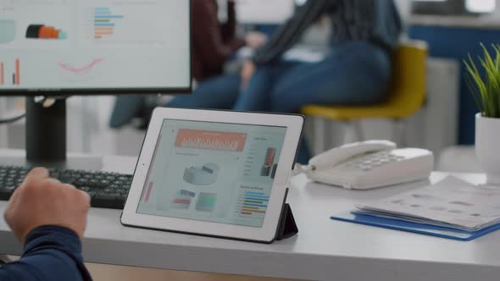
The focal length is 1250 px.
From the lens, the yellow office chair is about four hundred twenty-three centimetres away.
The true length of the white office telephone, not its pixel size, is twenty-four centimetres.
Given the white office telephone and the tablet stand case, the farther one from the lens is the white office telephone.
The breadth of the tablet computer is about twenty-four centimetres.
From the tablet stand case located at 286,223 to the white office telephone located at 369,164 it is forty centimetres.
